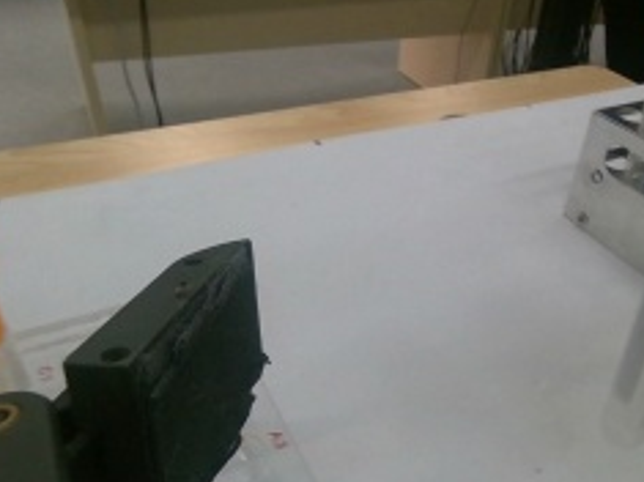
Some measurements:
I want to know how far the surface at (206, 313) is from the camera.
about 8.0 centimeters
Work out how far the surface at (522, 204) is from the camera's viewpoint.
about 37.6 centimeters
how far away is the surface at (533, 464) from the camera in this shot
about 22.3 centimeters
